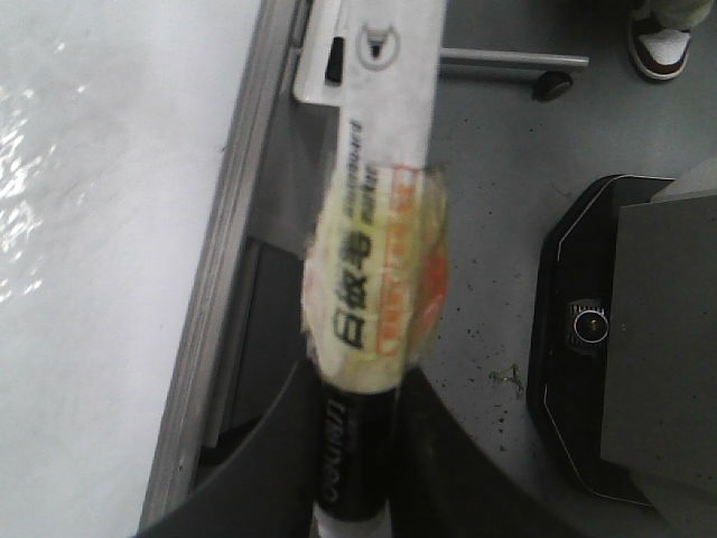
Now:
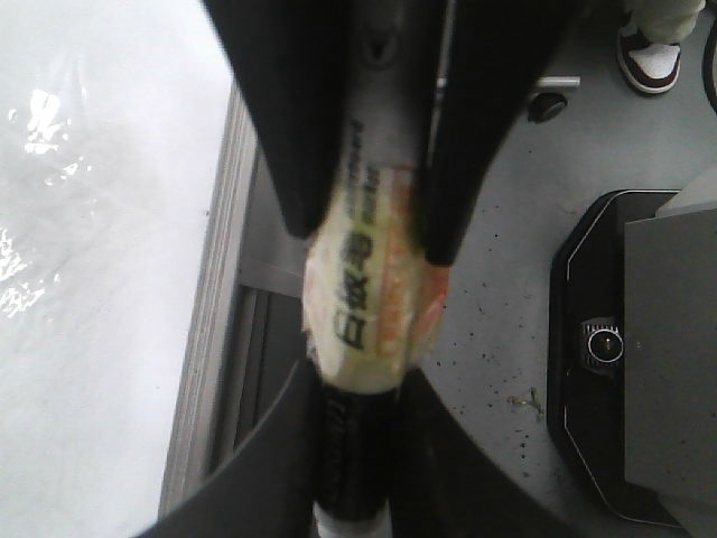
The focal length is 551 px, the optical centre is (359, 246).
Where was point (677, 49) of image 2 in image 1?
[687, 36]
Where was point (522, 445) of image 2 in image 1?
[501, 420]
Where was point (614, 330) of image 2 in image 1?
[600, 311]
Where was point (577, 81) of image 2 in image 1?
[586, 61]
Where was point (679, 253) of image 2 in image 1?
[675, 240]
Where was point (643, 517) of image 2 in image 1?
[613, 495]
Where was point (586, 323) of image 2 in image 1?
[573, 303]
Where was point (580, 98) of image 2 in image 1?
[587, 79]
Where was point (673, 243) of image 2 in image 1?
[670, 229]
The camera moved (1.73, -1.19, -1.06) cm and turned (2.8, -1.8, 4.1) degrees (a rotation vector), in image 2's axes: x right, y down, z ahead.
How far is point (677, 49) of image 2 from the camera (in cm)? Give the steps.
Same point in image 1: (687, 36)
Lens distortion: small
With the camera's turn undone = (687, 36) rotated by (-2.8, 1.8, -4.1) degrees = (689, 39)
Parallax in x = 689 - 677 = 12 px
Pixels from centre = 689 - 359 = 330 px
Depth = (focal length · move right - pixels from centre · move ahead) / parallax = (551 · 1.73 - 330 · (-1.06)) / 12 = (953.23 - (-349.8)) / 12 = 1303.03 / 12 = 108.6 cm
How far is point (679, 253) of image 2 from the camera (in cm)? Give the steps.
Same point in image 1: (675, 240)
Lens distortion: small
With the camera's turn undone = (675, 240) rotated by (-2.8, 1.8, -4.1) degrees = (698, 243)
Parallax in x = 698 - 679 = 19 px
Pixels from centre = 698 - 359 = 339 px
Depth = (focal length · move right - pixels from centre · move ahead) / parallax = (551 · 1.73 - 339 · (-1.06)) / 19 = (953.23 - (-359.34)) / 19 = 1312.57 / 19 = 69.1 cm
